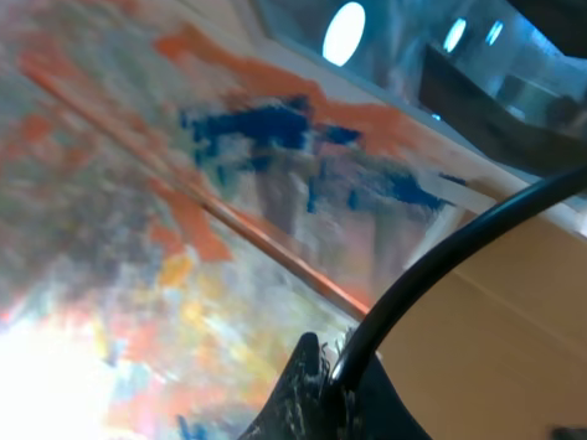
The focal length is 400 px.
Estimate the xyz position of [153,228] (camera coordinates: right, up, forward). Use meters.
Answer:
(-0.368, -0.022, 1.093)

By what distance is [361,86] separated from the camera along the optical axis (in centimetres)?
105.7

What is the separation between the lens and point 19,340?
108.9 centimetres

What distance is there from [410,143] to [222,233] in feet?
1.739

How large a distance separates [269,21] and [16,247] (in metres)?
0.939

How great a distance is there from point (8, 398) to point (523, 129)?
4.471 feet

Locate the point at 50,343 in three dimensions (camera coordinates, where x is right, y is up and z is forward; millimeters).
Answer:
(-619, -317, 1070)

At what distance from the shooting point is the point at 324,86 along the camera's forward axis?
1087 millimetres

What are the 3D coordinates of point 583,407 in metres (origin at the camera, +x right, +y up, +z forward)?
(0.600, -0.388, 0.785)

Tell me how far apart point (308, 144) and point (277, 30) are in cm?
37.0

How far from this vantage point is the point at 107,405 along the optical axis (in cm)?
100.7

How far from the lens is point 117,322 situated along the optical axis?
3.444ft

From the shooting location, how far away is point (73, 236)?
1.130m

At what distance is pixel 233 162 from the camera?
109.2 centimetres

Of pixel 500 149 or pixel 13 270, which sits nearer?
pixel 500 149

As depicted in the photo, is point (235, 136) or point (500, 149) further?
point (235, 136)

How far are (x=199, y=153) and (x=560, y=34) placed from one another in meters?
0.865

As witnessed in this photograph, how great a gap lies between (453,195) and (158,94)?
2.846 ft

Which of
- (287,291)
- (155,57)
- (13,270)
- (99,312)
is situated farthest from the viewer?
(155,57)

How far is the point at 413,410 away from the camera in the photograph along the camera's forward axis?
0.861 meters

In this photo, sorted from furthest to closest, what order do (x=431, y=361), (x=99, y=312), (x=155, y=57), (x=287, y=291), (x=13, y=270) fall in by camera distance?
(x=155, y=57)
(x=13, y=270)
(x=99, y=312)
(x=287, y=291)
(x=431, y=361)

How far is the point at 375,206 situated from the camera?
3.221 ft

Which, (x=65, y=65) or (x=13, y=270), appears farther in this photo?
(x=65, y=65)
